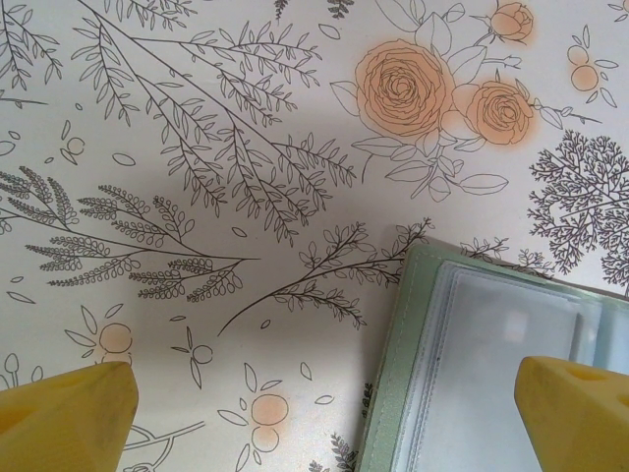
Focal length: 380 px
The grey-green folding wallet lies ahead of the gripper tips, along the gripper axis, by 4.6 centimeters.
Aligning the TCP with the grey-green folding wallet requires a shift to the right.
